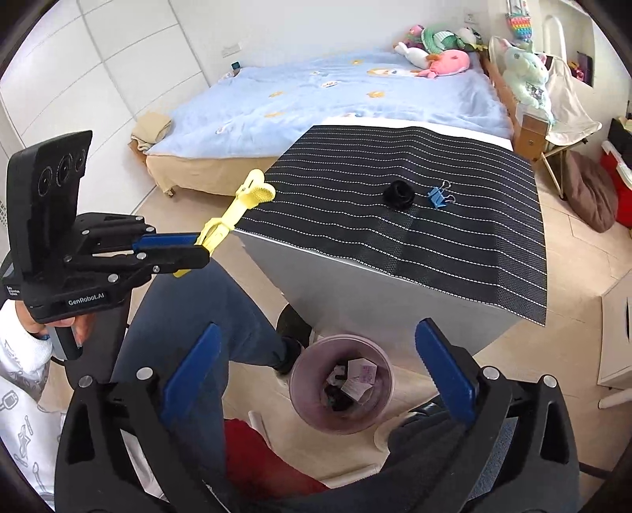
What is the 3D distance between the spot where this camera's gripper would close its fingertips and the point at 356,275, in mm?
138

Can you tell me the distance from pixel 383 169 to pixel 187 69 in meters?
2.415

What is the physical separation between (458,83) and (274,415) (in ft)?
4.423

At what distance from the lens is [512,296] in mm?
172

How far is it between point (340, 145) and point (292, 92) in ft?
2.533

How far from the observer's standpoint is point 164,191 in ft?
4.492

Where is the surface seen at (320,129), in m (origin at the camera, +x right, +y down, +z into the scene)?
(0.010, -0.259, 0.449)

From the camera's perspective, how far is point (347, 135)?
405 mm

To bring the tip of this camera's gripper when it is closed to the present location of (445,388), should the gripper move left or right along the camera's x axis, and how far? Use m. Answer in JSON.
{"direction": "right", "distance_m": 0.049}

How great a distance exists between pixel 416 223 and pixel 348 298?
0.142m

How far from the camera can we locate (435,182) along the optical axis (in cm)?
28.1

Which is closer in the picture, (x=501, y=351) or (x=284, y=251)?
(x=284, y=251)

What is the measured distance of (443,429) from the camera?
0.160m

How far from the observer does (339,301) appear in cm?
36.6

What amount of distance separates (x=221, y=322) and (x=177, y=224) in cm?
121.4

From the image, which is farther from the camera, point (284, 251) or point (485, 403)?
point (284, 251)

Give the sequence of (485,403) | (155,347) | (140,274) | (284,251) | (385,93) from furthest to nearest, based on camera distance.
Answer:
(385,93), (284,251), (155,347), (140,274), (485,403)

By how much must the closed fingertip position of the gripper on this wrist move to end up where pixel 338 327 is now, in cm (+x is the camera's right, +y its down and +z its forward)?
(4.9, 12.3, 39.4)

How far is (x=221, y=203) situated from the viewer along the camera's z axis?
1217 millimetres

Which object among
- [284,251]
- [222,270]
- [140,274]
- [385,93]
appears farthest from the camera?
[385,93]

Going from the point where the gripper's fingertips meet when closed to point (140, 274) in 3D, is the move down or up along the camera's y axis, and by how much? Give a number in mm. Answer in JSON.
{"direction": "up", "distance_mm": 25}

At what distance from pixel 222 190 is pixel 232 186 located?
9.6 centimetres

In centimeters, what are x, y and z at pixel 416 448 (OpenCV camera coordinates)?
(9.8, 18.9, 16.6)

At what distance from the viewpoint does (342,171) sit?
34.0 centimetres

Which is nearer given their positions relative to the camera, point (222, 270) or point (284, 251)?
point (284, 251)

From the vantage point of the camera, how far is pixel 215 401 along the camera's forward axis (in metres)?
0.259

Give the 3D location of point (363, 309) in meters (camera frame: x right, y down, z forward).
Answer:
(0.070, 0.078, 0.346)
